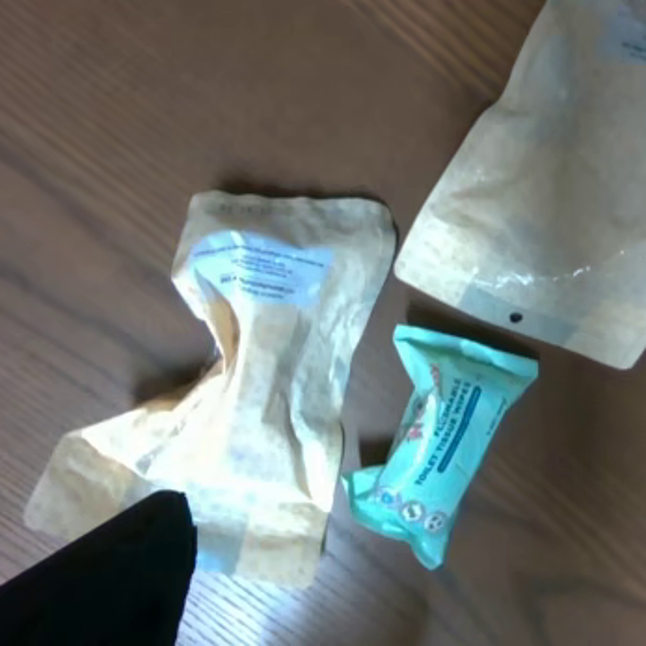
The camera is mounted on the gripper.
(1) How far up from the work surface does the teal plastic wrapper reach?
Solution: 4.9 cm
